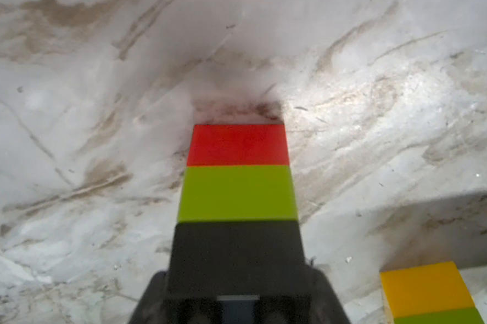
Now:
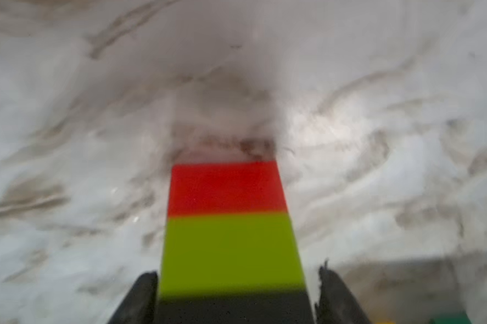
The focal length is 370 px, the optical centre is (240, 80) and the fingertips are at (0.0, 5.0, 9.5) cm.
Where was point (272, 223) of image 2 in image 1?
[271, 170]
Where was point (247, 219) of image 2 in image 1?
[249, 168]
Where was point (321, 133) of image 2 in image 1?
[326, 87]
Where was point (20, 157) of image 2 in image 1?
[89, 146]
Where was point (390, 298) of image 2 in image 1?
[441, 237]
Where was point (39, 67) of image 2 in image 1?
[86, 74]
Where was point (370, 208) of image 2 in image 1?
[394, 150]
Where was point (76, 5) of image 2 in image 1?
[101, 21]
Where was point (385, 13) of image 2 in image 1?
out of view
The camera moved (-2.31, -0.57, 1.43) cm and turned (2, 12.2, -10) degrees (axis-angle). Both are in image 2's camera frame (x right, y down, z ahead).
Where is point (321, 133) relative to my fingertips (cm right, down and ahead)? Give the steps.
In image 1: (326, 87)
Lens distortion: small
Without the rotation = (326, 87) rotated by (-2, -12.2, 10) degrees = (243, 107)
Disparity in x = 243 - 321 = -78 px
Pixels from centre = 243 - 240 = 3 px
Depth = (focal length · move right - pixels from centre · move ahead) / disparity = (370 · (-2.31) - 3 · 1.43) / (-78) = (-854.7 - 4.29) / (-78) = -858.99 / (-78) = 11.0 cm
Right of the camera = (x - centre x) · depth / focal length = (321 - 240) · 11.0 / 370 = 2.4 cm
Down from the camera = (y - centre y) · depth / focal length = (133 - 80) · 11.0 / 370 = 1.6 cm
Offset = (right, down, depth) - fingertips = (2.4, 1.6, 11.0) - (0.0, 5.0, 9.5) = (2.4, -3.4, 1.5) cm
Would the fingertips close on that exact spot? no
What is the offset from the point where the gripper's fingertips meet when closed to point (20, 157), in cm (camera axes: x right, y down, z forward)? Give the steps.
In image 1: (89, 146)
Lens distortion: small
Without the rotation = (89, 146) rotated by (-2, -12.2, 10) degrees = (-27, 130)
Disparity in x = -27 - 20 = -47 px
Pixels from centre = -27 - 240 = -267 px
Depth = (focal length · move right - pixels from centre · move ahead) / disparity = (370 · (-2.31) - (-267) · 1.43) / (-47) = (-854.7 - (-381.81)) / (-47) = -472.89 / (-47) = 10.1 cm
Right of the camera ≈ -6.0 cm
Down from the camera ≈ 1.9 cm
Offset = (right, down, depth) - fingertips = (-6.0, 1.9, 10.1) - (0.0, 5.0, 9.5) = (-6.0, -3.1, 0.6) cm
Would the fingertips close on that exact spot? no
